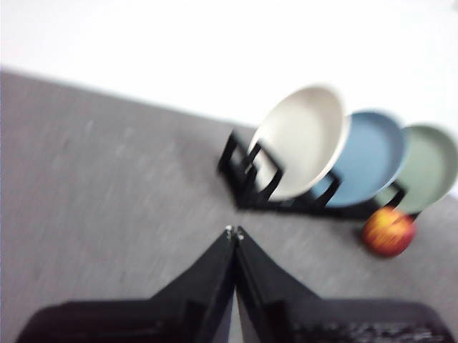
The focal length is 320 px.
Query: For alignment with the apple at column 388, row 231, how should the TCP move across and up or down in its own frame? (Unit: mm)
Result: 239 mm right, 192 mm down
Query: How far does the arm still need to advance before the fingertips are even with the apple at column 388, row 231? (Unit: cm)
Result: 32.5 cm
